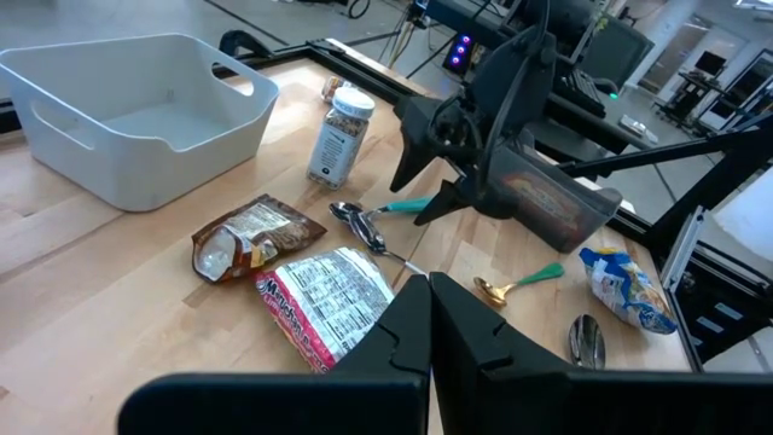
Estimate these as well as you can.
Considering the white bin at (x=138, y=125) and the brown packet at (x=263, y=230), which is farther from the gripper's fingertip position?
The white bin.

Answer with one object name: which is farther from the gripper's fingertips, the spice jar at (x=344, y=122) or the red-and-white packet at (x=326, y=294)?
The spice jar.

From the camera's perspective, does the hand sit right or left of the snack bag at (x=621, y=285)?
Left.

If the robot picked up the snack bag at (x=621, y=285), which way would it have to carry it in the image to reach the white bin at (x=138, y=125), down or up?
Up.

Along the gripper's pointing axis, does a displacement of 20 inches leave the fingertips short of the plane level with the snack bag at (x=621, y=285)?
No.

